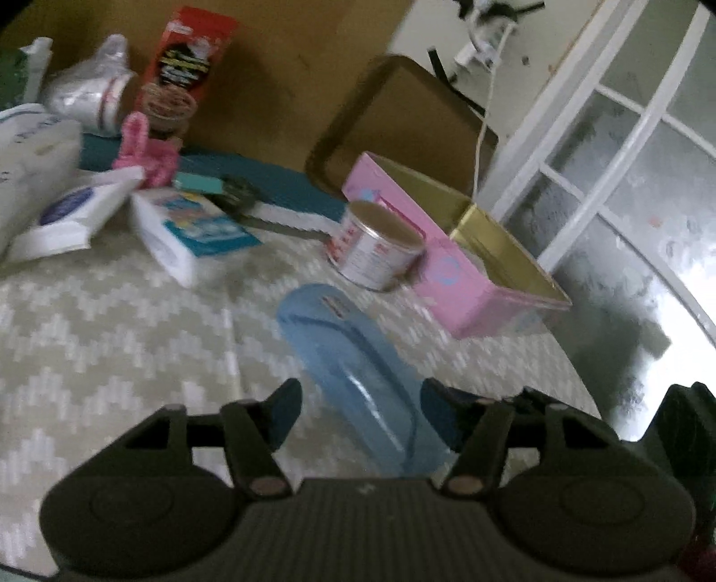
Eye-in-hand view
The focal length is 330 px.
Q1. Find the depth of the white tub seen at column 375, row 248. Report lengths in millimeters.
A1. The estimated depth of the white tub seen at column 375, row 248 from the camera is 289 millimeters.

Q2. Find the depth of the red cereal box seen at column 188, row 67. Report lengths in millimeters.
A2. The estimated depth of the red cereal box seen at column 188, row 67 from the camera is 268 millimeters.

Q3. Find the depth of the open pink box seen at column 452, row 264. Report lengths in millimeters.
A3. The estimated depth of the open pink box seen at column 452, row 264 from the camera is 324 millimeters.

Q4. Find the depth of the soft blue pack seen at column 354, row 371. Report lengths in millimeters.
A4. The estimated depth of the soft blue pack seen at column 354, row 371 from the camera is 183 millimeters.

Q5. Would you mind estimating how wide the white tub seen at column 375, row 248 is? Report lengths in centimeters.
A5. Measured across, the white tub seen at column 375, row 248 comes to 7.9 centimeters.

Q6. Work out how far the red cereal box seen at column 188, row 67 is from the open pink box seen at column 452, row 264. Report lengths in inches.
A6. The distance separating the red cereal box seen at column 188, row 67 and the open pink box seen at column 452, row 264 is roughly 14.8 inches.

